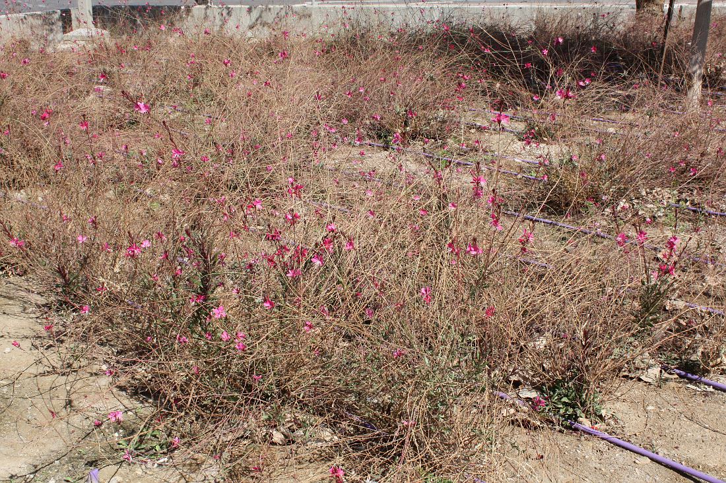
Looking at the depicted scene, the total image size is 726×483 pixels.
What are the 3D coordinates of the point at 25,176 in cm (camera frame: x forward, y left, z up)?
(446, 229, 44)

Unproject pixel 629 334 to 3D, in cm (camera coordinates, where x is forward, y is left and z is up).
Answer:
(291, -119, -41)

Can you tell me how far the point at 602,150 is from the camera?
4.70m

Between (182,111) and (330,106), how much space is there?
1447 millimetres

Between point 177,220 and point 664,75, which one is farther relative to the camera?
point 664,75

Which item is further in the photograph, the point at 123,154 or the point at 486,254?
the point at 123,154

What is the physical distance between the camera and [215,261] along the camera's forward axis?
9.28ft

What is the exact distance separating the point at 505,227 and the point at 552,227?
419 millimetres

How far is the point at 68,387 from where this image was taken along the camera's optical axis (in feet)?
9.50

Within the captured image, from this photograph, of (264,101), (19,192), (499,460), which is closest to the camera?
(499,460)

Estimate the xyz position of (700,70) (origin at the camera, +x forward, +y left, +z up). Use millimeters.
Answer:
(6281, -3231, 1642)

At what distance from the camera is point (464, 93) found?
630cm

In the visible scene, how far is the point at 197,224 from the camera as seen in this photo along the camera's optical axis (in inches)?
130

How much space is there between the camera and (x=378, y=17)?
909 centimetres

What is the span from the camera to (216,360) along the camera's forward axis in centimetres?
265

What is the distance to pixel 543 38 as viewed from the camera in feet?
25.4

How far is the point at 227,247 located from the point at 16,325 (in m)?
1.13

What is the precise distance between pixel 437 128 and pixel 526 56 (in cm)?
225

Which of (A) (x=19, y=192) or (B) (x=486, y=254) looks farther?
(A) (x=19, y=192)

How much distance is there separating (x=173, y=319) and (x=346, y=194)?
168 centimetres

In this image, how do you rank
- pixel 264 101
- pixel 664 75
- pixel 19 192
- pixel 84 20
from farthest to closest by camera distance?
pixel 84 20 → pixel 664 75 → pixel 264 101 → pixel 19 192

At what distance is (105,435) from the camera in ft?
8.66

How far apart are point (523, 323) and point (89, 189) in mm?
2714
